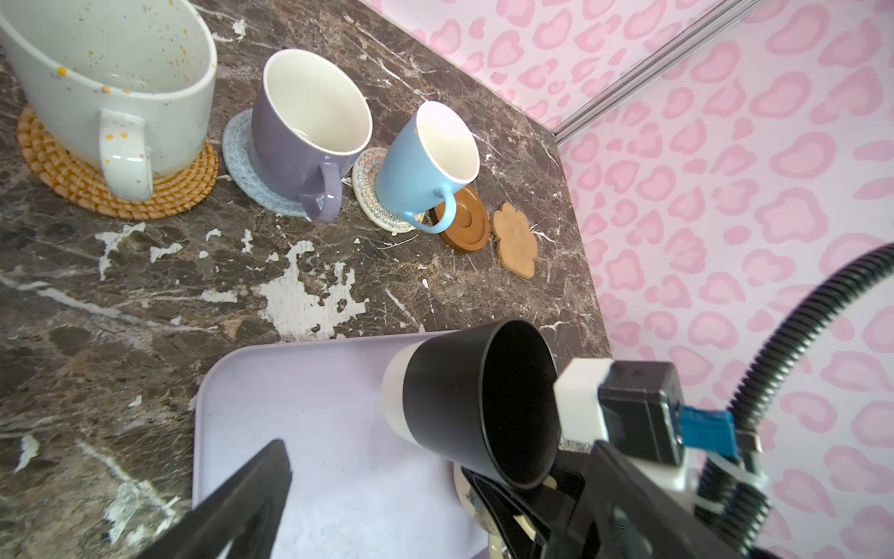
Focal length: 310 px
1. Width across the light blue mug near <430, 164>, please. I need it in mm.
84
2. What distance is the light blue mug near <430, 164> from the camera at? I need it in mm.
289
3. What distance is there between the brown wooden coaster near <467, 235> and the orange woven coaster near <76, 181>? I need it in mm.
373
